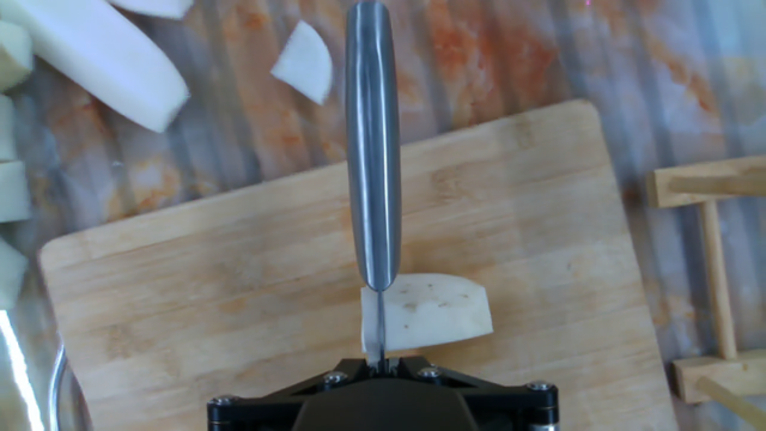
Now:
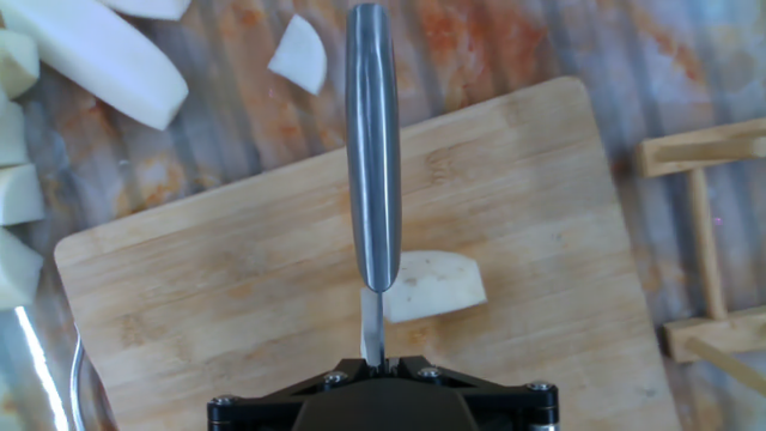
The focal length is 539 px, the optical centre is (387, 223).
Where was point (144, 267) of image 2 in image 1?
[133, 276]
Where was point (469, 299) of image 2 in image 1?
[473, 329]
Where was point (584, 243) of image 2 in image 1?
[593, 272]
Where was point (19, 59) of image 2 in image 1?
[11, 50]
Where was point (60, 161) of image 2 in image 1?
[50, 159]
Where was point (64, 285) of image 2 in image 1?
[48, 290]
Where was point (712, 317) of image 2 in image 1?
[724, 357]
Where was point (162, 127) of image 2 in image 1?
[159, 129]
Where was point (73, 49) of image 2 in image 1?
[70, 45]
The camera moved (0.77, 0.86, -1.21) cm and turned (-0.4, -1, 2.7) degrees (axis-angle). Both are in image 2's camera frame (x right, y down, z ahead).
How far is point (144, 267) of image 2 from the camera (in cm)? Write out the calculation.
Match in image 1: (133, 276)
Lens distortion: small
Without the rotation = (133, 276) rotated by (0.4, 1, -2.7) degrees = (147, 283)
Disparity in y = 283 - 267 = 16 px
Pixels from centre = 283 - 223 = 60 px
Depth = (focal length * move down - pixels from centre * move ahead) / disparity = (539 * 0.86 - 60 * (-1.21)) / 16 = (463.54 - (-72.6)) / 16 = 536.14 / 16 = 33.5 cm
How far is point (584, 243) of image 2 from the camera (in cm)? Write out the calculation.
Match in image 1: (593, 272)
Lens distortion: small
Without the rotation = (593, 272) rotated by (0.4, 1, -2.7) degrees = (606, 258)
Disparity in x = 606 - 584 = 22 px
Pixels from centre = 606 - 387 = 219 px
Depth = (focal length * move right - pixels from centre * move ahead) / disparity = (539 * 0.77 - 219 * (-1.21)) / 22 = (415.03 - (-264.99)) / 22 = 680.02 / 22 = 30.9 cm
